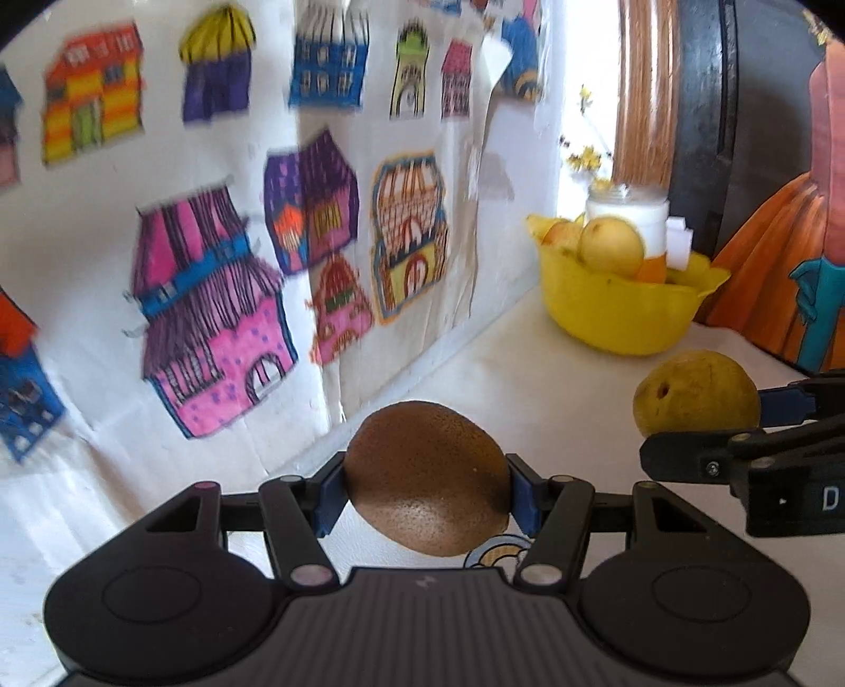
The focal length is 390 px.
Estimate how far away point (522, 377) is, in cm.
33.5
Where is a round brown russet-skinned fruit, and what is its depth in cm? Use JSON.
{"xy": [426, 475], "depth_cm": 11.4}
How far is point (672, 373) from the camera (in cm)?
13.2
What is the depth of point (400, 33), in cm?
16.6
